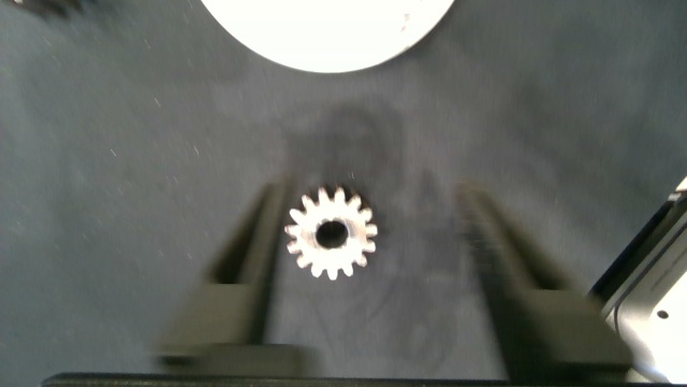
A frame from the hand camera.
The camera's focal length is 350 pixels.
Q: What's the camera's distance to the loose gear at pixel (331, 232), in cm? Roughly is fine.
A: 18 centimeters.
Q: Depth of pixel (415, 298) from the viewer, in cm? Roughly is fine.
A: 19 centimeters.
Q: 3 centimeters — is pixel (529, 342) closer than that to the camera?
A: No.
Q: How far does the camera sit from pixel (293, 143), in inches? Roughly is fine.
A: 7 inches.
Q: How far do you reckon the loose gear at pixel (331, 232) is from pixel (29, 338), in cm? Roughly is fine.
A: 17 centimeters.
